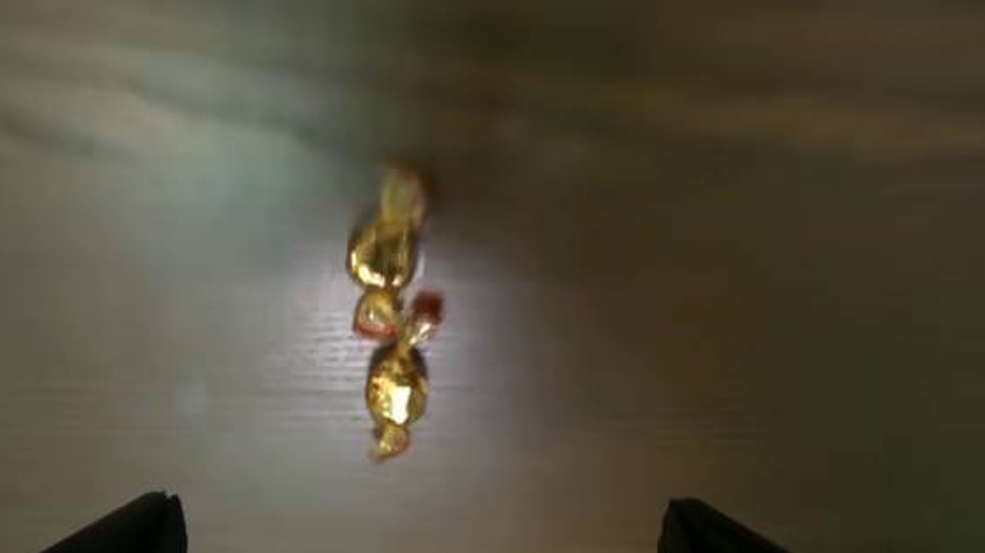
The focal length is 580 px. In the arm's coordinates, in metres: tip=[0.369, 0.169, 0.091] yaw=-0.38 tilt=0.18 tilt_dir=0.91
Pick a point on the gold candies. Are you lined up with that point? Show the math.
Gold candies: at (388, 335)
Spot straight below the gripper: (418, 315)
Offset right in the image ≈ -0.009 m
Offset up in the image ≈ -0.006 m
Image right, in the arm's axes = (cos(yaw), sin(yaw)) = (cos(-0.38), sin(-0.38)) = (0.929, -0.371)
Image up, in the arm's axes = (-sin(yaw), cos(yaw)) = (0.371, 0.929)
Move = offset right × image right + offset up × image up = -0.009 × (0.929, -0.371) + (-0.006) × (0.371, 0.929) = (-0.011, -0.002) m
Target = tip + move = (0.369, 0.169) + (-0.011, -0.002) = (0.358, 0.167) m
Length of the move = √((-0.011)² + (-0.002)²) = 0.011 m
Lined up (within 0.02 m)? 0.011 < 0.02, so yes
